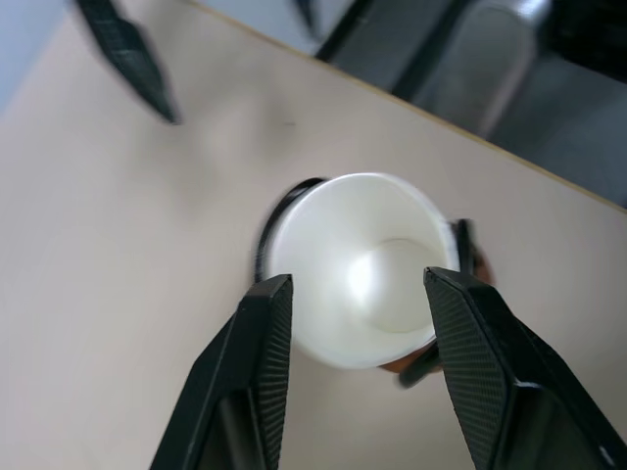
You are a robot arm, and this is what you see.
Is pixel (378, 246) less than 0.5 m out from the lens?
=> Yep
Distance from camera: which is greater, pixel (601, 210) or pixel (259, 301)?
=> Pixel (601, 210)
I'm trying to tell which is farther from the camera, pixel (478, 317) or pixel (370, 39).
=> Pixel (370, 39)
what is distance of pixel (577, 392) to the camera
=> Around 0.061 m
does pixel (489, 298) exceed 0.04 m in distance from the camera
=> Yep
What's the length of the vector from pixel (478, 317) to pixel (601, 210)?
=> Around 0.210 m
